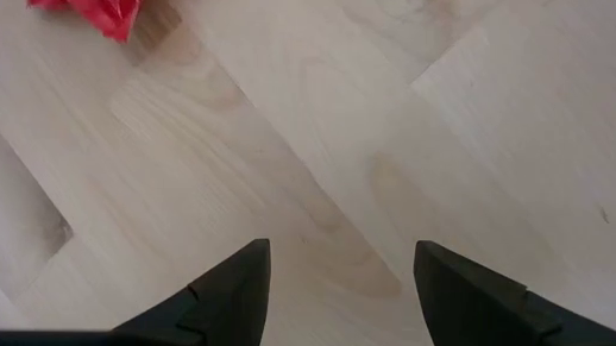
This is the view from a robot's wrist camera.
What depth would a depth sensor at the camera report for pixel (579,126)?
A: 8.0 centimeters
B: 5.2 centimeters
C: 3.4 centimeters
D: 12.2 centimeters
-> D: 12.2 centimeters
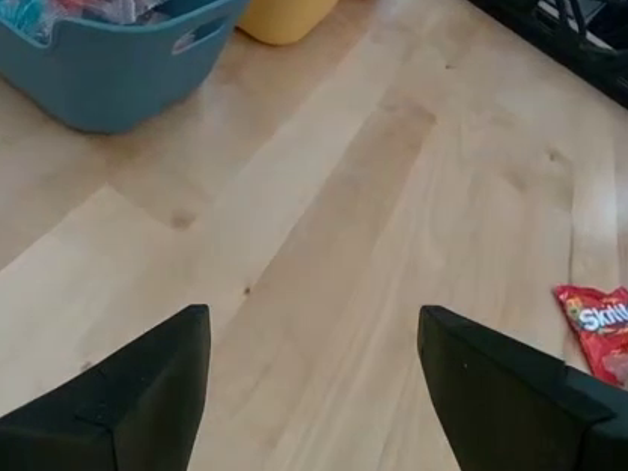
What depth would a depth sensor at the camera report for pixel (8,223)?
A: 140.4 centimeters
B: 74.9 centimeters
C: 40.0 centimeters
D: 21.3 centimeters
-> D: 21.3 centimeters
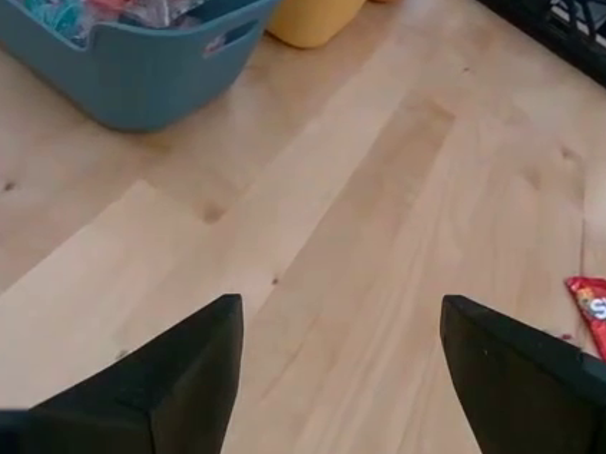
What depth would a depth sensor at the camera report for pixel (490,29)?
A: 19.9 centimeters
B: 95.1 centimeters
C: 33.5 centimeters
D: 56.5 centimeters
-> D: 56.5 centimeters
